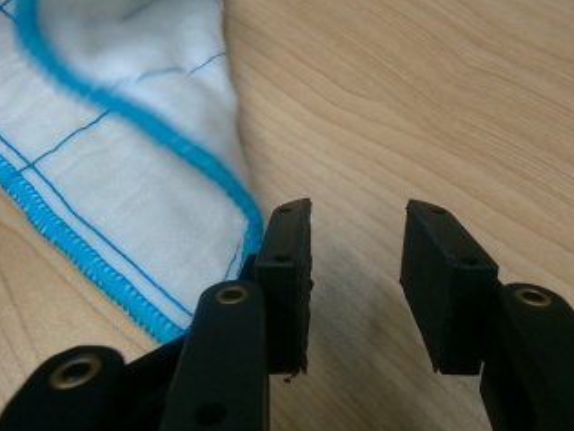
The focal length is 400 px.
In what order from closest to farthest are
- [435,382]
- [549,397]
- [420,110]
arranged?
[549,397] < [435,382] < [420,110]

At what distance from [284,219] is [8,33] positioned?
17.0cm

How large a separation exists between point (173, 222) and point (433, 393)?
0.091 meters

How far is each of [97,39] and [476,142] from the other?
16.4 cm

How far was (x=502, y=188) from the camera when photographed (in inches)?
5.26

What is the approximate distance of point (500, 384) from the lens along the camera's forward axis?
0.064m

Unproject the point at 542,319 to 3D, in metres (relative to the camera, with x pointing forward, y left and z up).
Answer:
(0.059, -0.041, -0.016)

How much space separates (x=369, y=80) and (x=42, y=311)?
5.59 inches

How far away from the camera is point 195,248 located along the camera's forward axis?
113 millimetres

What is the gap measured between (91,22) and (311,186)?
0.127 meters

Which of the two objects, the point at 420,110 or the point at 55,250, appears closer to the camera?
the point at 55,250

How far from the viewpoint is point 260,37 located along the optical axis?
18.1 centimetres

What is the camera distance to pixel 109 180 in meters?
0.128

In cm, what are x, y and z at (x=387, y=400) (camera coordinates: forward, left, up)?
(10.0, -2.6, -4.8)

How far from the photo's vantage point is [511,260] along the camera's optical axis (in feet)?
0.391

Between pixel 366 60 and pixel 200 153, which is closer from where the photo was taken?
pixel 200 153

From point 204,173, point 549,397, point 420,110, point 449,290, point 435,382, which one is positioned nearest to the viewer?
point 549,397

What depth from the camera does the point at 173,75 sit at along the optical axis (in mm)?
158

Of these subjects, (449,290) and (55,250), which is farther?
(55,250)

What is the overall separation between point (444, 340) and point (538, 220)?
0.081 metres

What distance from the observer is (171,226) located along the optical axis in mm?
129

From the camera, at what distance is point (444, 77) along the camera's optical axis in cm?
16.4

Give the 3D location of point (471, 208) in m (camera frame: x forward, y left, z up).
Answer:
(0.130, -0.063, 0.003)
